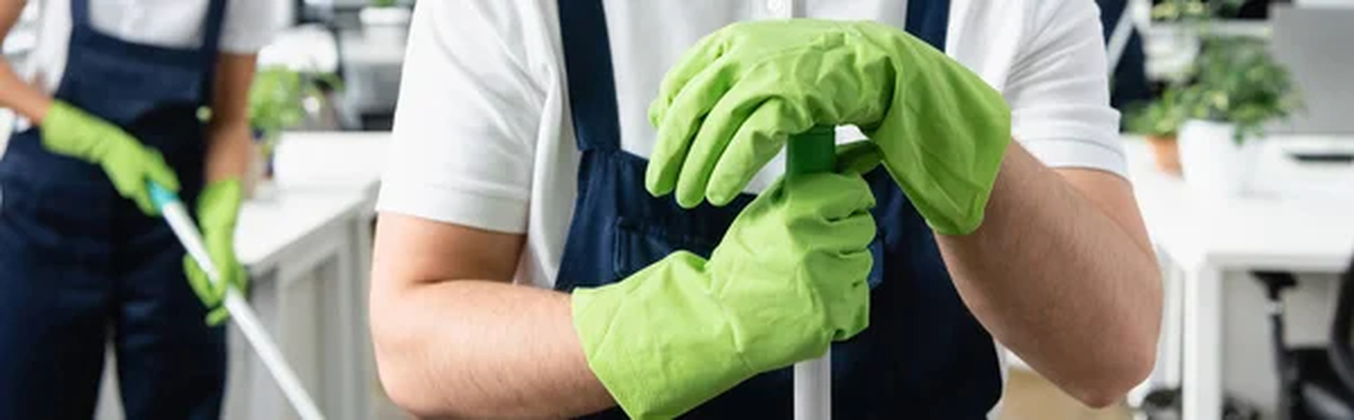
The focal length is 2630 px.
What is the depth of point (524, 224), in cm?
207.6
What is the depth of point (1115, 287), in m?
1.989
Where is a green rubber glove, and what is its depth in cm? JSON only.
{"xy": [827, 89], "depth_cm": 167.0}
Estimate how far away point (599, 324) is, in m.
1.821
